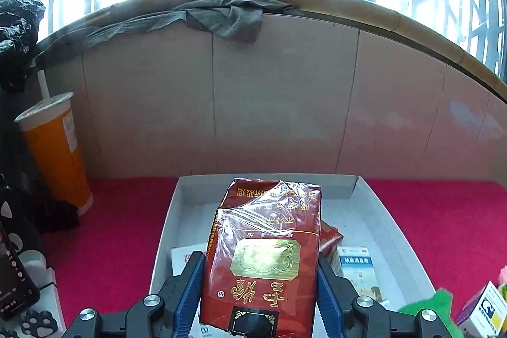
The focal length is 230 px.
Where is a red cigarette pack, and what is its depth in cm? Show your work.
Position in the image: (263, 261)
Edges: (207, 254), (316, 264)
Size in pixels = √((316 − 207)² + (264 − 254)²) = 109 px
Physical size ≈ 5.3 cm
Depth = focal length × physical size / size in pixels = 230 × 5.3 / 109 = 11.2 cm
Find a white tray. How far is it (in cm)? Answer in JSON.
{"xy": [390, 228], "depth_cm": 24.2}
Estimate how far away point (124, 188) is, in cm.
32.3
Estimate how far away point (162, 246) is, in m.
0.199
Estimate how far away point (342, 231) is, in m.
0.277
